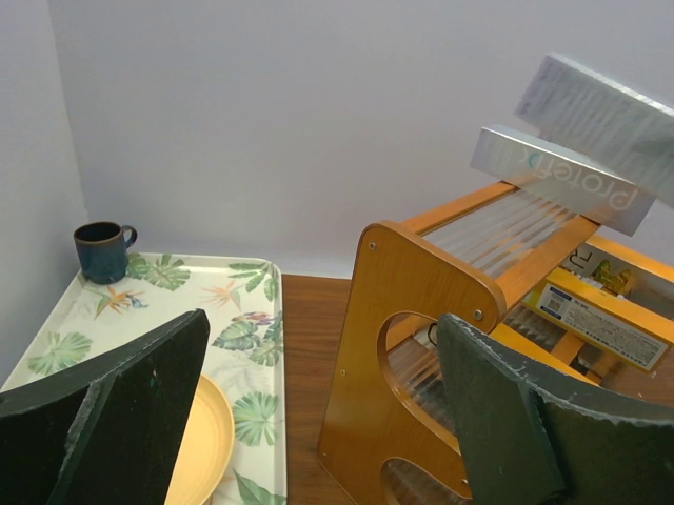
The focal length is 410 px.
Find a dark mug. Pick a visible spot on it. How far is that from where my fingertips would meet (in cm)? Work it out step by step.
Where the fingertips would meet: at (320, 323), depth ≈ 14.8 cm
Dark mug: at (101, 244), depth ≈ 58.1 cm
Ahead = object depth - fingertip depth = 58.1 - 14.8 = 43.3 cm
Right of the fingertips ≈ -33.7 cm
Down from the fingertips ≈ -4.1 cm
Distance = sqrt(ahead^2 + right^2 + down^2) = sqrt(43.3^2 + (-33.7)^2 + (-4.1)^2) = 55.0 cm
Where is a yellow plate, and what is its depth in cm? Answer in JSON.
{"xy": [206, 446], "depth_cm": 43.0}
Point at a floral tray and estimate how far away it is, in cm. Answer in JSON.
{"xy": [95, 318], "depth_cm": 56.2}
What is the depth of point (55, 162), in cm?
57.1
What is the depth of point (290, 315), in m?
0.636
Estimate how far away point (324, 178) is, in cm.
67.0
